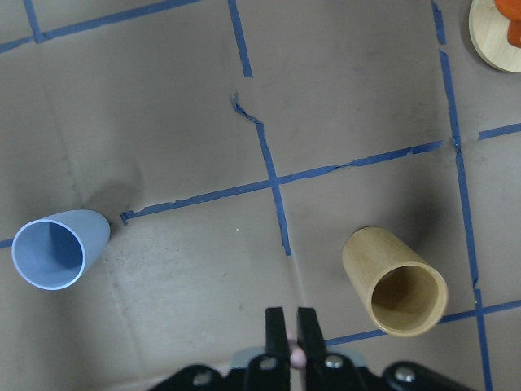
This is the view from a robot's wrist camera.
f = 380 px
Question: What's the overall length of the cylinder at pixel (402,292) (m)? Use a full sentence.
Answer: The overall length of the cylinder at pixel (402,292) works out to 0.141 metres.

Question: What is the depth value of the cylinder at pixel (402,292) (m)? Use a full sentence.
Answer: Along the camera's viewing axis, the cylinder at pixel (402,292) is 0.454 metres out.

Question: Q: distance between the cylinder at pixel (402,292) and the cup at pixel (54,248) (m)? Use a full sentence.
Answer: The straight-line distance between the cylinder at pixel (402,292) and the cup at pixel (54,248) is 0.428 metres.

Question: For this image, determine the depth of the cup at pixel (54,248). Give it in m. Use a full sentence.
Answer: In this image, the depth of the cup at pixel (54,248) is roughly 0.463 metres.

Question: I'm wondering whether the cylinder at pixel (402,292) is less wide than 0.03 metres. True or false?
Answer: False

